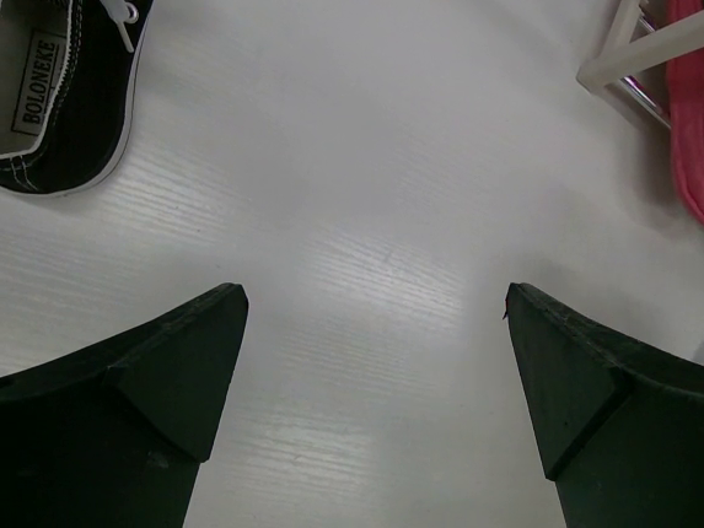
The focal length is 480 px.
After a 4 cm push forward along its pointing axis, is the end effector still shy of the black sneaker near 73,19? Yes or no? Yes.
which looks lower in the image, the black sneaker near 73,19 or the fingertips The fingertips.
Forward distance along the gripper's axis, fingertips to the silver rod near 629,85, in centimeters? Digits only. 23.7
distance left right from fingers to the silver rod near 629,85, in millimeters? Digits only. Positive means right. 185
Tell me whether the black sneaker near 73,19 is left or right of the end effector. left
